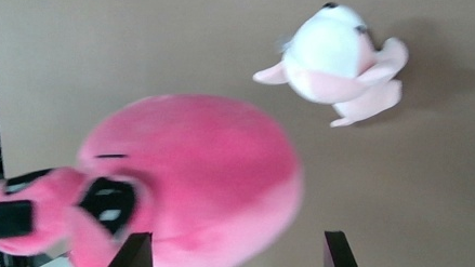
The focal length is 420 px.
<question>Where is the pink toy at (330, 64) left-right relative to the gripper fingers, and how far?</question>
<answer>right by 8.4 centimeters</answer>
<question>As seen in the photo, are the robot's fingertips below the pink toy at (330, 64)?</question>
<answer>yes</answer>
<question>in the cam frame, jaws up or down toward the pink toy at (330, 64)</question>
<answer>up</answer>
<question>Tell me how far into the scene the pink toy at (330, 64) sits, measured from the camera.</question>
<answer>44.9 centimeters</answer>
